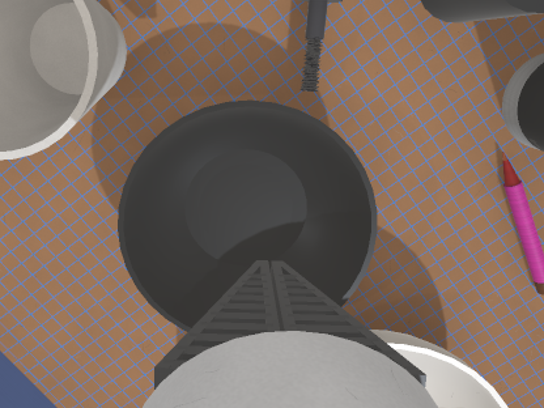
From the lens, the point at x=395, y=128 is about 276 mm away.
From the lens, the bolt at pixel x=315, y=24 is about 239 mm away.
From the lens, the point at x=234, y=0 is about 248 mm away.
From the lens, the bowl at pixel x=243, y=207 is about 279 mm away.
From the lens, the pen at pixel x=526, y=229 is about 291 mm away.
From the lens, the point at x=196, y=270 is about 281 mm away.
